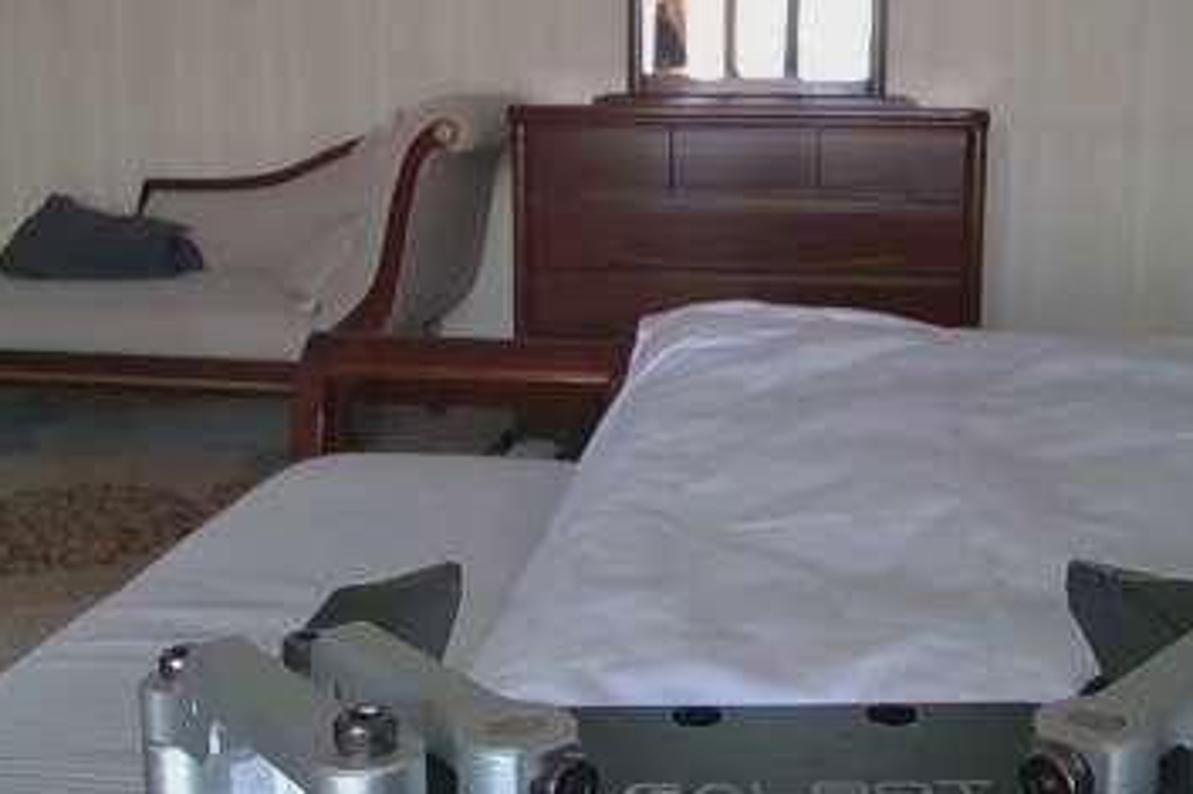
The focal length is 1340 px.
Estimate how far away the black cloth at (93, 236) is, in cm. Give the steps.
Real size ≈ 43.4 cm
Edge pixels: (15, 236), (187, 236)
Size in pixels = 187 - 15 = 172 px
Depth = focal length × real size / size in pixels = 1340 × 43.4 / 172 = 338.1 cm
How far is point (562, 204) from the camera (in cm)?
327.7
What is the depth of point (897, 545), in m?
0.92
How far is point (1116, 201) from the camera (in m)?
3.60
